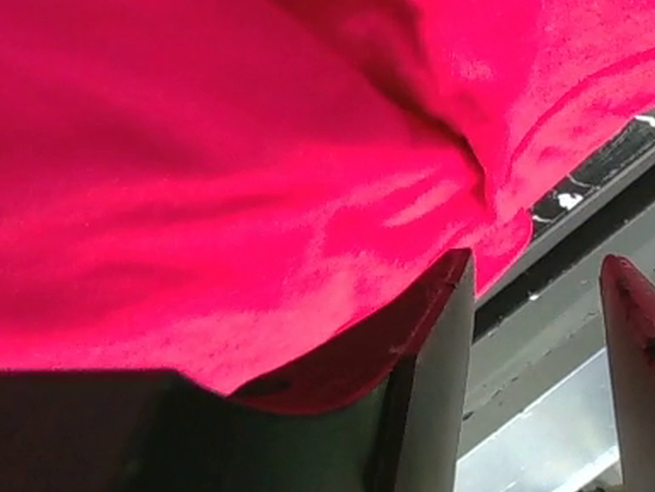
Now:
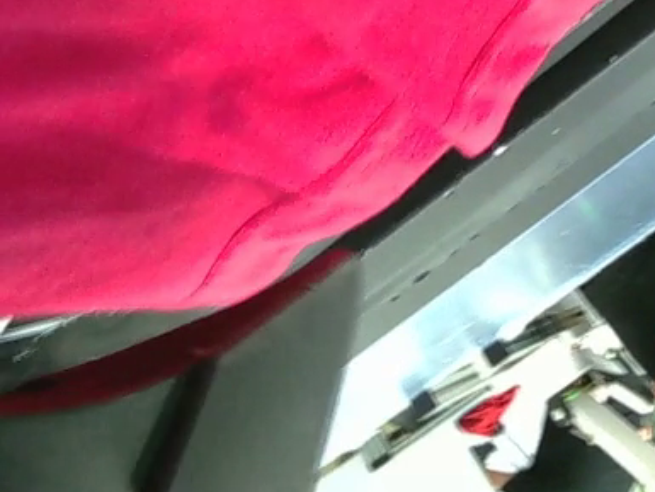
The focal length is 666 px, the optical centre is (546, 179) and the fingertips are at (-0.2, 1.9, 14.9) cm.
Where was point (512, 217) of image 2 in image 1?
[549, 362]
